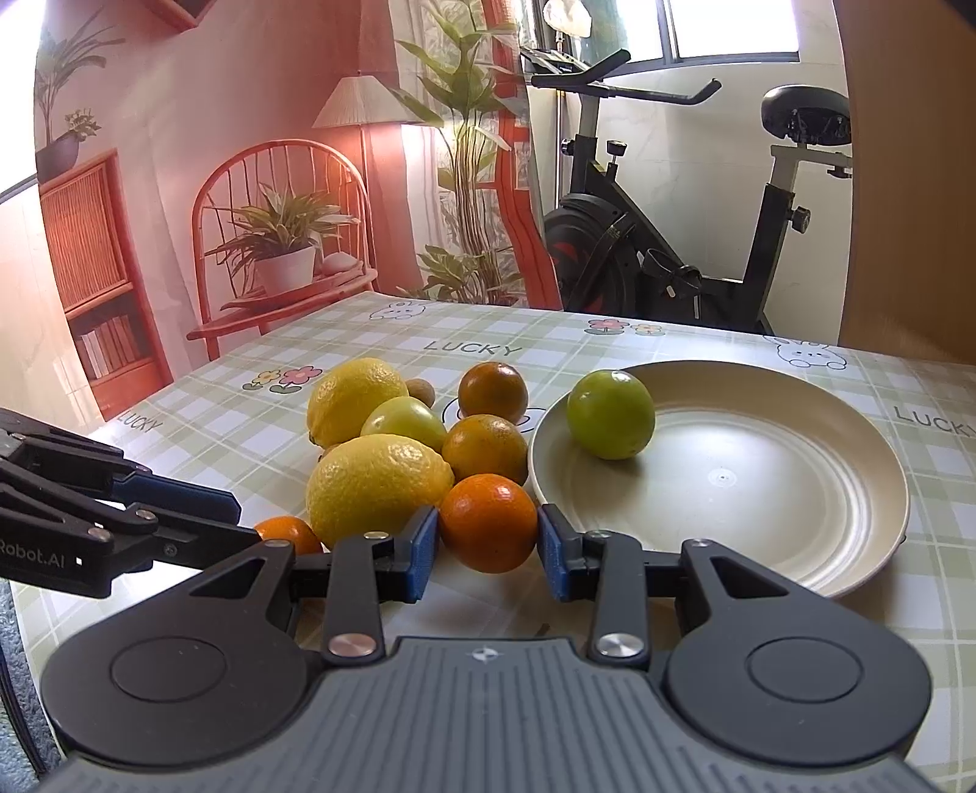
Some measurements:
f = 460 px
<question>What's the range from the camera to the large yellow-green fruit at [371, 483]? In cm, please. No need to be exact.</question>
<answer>17 cm</answer>
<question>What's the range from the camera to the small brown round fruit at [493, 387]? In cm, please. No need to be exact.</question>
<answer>26 cm</answer>
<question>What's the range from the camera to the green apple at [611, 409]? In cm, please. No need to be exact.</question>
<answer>22 cm</answer>
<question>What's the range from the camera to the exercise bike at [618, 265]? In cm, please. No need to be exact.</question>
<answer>112 cm</answer>
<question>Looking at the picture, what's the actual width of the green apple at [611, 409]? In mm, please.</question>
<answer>45 mm</answer>
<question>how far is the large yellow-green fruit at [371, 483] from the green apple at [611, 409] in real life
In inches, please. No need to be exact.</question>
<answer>5 in</answer>
